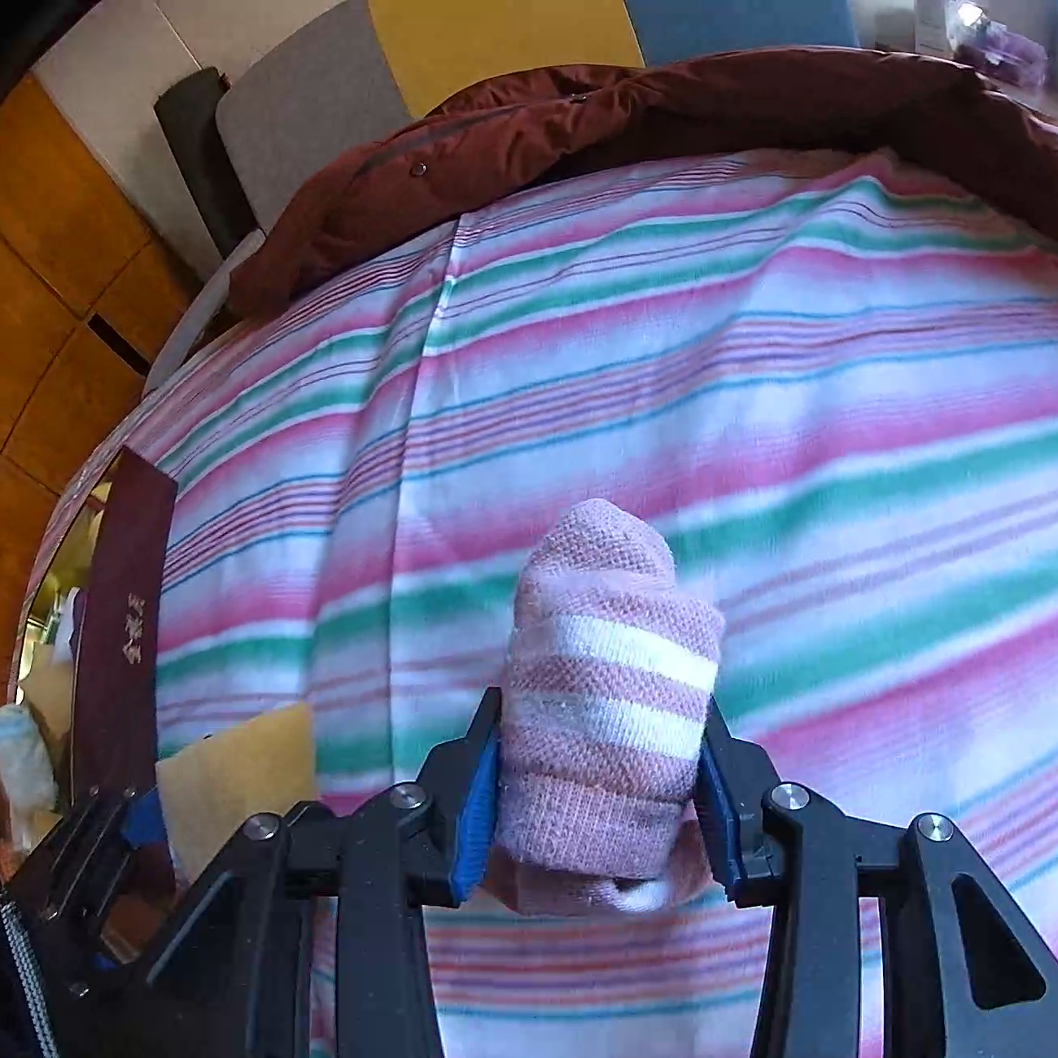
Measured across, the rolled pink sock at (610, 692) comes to 0.041 m.
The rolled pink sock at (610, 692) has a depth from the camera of 0.090 m.
